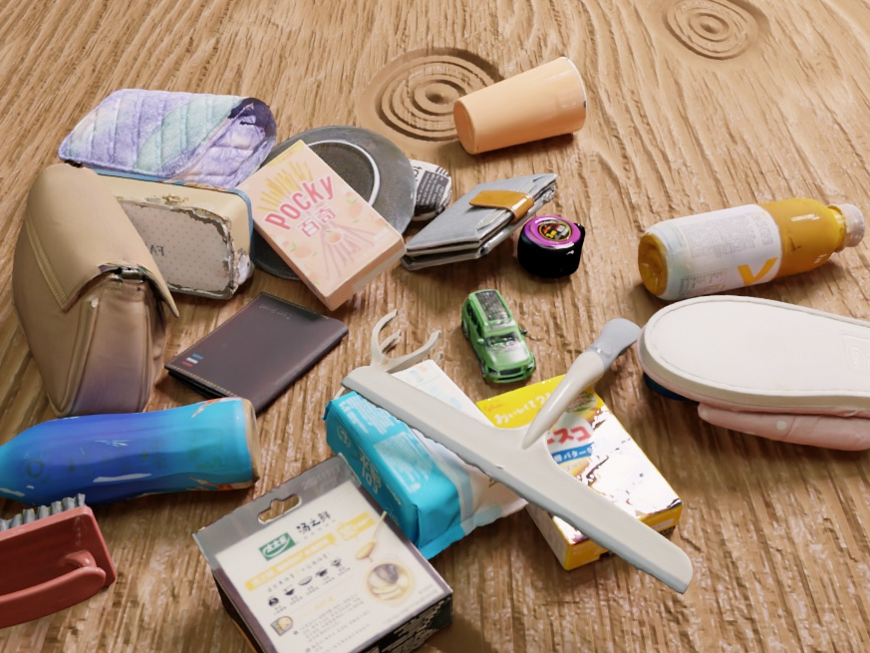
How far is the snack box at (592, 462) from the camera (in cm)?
64.1
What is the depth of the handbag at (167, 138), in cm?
89.6
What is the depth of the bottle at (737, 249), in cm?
77.8
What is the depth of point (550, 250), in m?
0.792
